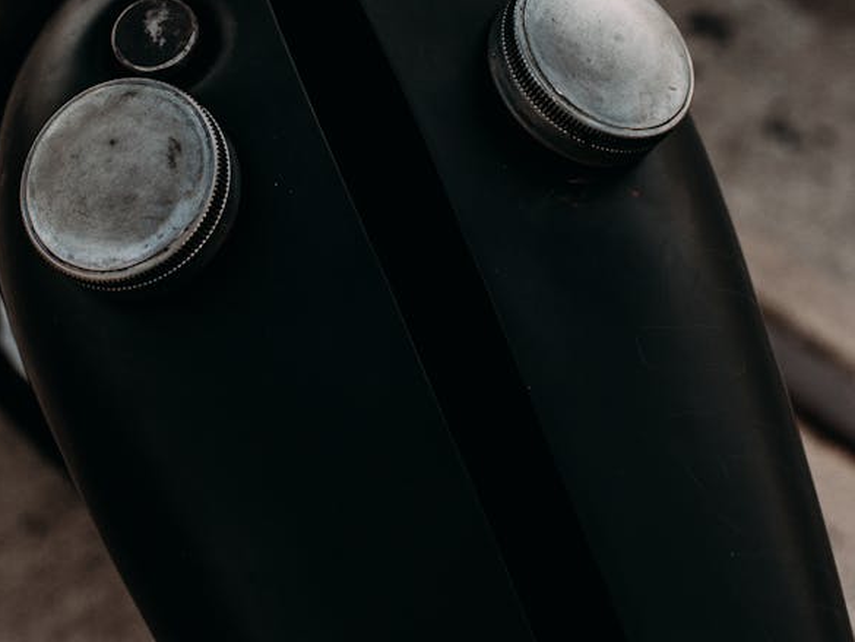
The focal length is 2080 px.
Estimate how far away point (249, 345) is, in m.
0.886
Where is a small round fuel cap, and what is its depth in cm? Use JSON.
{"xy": [129, 184], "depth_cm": 87.5}
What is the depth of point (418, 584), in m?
0.861
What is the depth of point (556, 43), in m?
0.898
